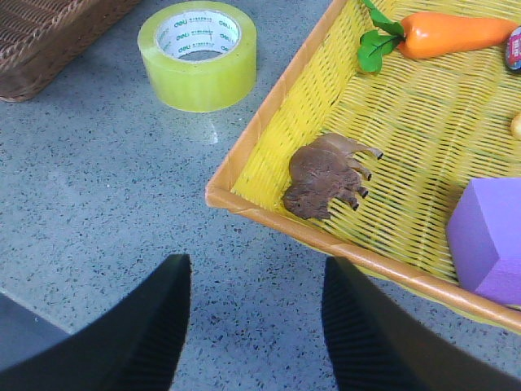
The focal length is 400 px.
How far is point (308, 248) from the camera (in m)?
0.304
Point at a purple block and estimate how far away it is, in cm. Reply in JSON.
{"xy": [488, 241], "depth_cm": 23.4}
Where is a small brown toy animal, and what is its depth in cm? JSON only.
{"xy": [326, 175], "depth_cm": 28.9}
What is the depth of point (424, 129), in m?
0.359
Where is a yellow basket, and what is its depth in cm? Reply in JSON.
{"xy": [269, 107], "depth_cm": 28.0}
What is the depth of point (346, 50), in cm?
37.0
